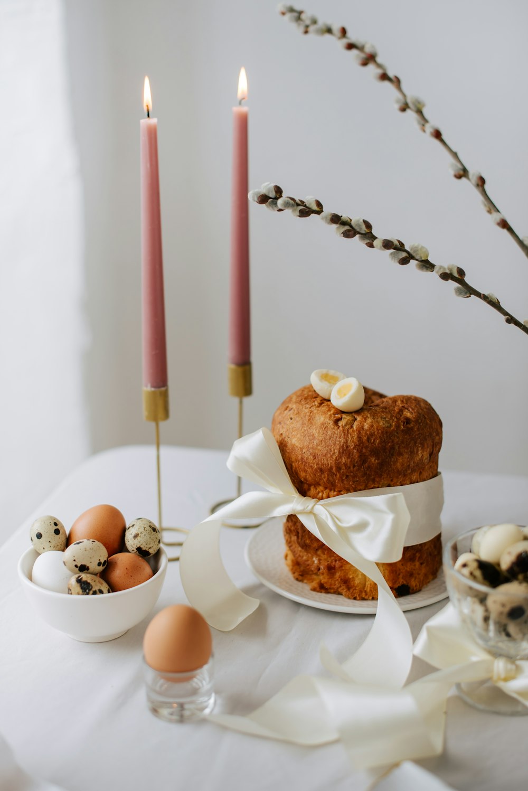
Width across the glazed bread crust, please.
approximately 10.8 cm

Width across the bowl of eggs at (92,573), please.
approximately 10.1 cm

What is the longest dimension of the glazed bread crust?
approximately 15.5 cm

Along whichever side is longest, how long is the tall thin candlestick at (152,285)?
approximately 35.6 cm

